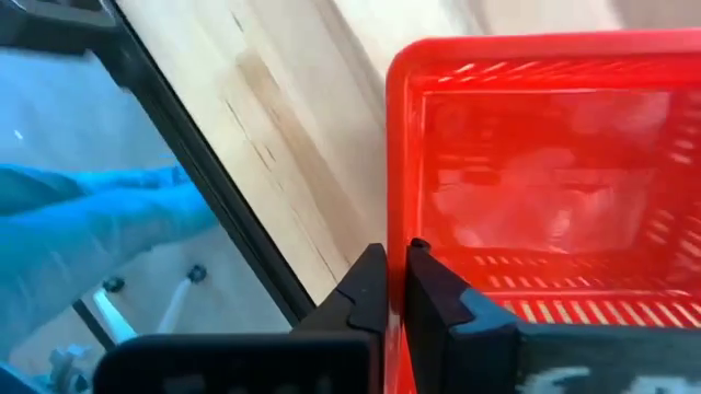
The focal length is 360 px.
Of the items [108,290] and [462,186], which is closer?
[462,186]

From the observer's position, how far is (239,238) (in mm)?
202

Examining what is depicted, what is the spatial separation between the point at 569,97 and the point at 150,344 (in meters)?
0.159

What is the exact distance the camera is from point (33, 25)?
0.467 ft

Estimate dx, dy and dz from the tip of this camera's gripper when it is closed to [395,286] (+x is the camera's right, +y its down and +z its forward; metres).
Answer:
(-0.001, 0.004, -0.020)

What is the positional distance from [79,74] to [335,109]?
1373 mm

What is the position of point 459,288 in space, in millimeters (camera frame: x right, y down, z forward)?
(22, 19, 75)

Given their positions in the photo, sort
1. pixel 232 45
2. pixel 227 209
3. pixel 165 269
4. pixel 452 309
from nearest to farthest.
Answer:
1. pixel 452 309
2. pixel 232 45
3. pixel 227 209
4. pixel 165 269

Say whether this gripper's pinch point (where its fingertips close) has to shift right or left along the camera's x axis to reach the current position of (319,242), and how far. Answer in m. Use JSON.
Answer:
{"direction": "left", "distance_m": 0.030}

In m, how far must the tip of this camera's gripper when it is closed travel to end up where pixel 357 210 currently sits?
0.073

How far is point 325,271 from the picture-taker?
19.5cm

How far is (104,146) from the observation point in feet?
3.913

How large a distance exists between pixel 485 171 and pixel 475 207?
0.056 feet

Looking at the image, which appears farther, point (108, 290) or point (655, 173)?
point (108, 290)

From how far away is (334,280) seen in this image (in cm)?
19.6

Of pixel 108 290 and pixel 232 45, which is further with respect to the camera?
pixel 108 290

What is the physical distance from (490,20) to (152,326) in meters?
1.590

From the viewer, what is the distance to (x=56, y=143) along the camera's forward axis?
124.5 centimetres

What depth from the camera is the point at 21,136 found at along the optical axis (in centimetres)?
127.7

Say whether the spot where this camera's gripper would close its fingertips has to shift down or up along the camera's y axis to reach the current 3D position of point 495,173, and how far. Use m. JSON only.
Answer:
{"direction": "up", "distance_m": 0.029}

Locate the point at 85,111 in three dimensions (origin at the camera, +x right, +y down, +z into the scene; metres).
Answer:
(-0.906, -0.292, 1.178)

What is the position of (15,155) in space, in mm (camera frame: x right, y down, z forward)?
(-1265, -157, 1307)

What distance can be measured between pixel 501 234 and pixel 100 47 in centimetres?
21.4

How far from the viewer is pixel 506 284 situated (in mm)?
168

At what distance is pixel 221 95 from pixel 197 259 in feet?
3.913

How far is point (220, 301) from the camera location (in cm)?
126.0

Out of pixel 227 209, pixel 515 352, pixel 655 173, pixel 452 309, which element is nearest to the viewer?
pixel 515 352
